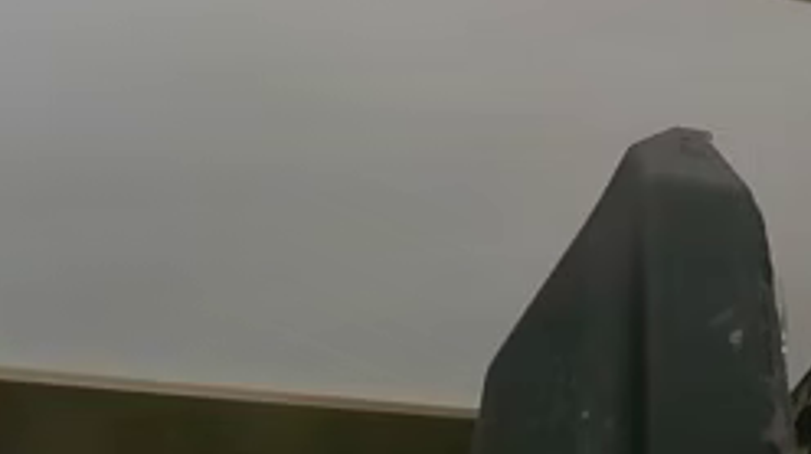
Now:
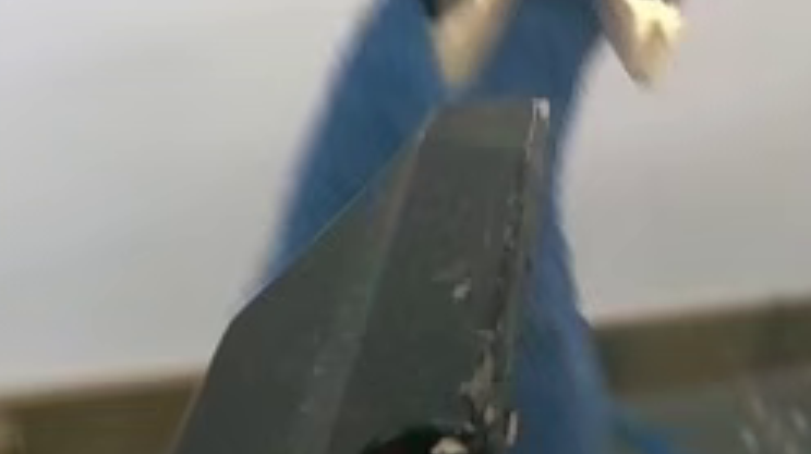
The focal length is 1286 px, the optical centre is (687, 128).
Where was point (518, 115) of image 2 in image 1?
on the gripper
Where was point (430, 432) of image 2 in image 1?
on the gripper
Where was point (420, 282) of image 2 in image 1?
on the gripper
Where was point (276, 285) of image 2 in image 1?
on the gripper
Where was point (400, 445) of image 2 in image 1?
on the gripper
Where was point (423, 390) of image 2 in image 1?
on the gripper
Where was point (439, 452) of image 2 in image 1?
on the gripper
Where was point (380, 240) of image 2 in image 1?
on the gripper
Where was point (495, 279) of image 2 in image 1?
on the gripper
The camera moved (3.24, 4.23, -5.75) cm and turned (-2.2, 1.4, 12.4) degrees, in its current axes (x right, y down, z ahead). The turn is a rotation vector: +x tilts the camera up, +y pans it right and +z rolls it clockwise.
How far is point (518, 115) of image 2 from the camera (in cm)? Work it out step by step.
Same point in image 1: it moves with the camera, so can't triangulate
Depth: about 9.3 cm
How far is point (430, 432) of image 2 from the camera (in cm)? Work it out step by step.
Same point in image 1: it moves with the camera, so can't triangulate
Depth: about 6.5 cm
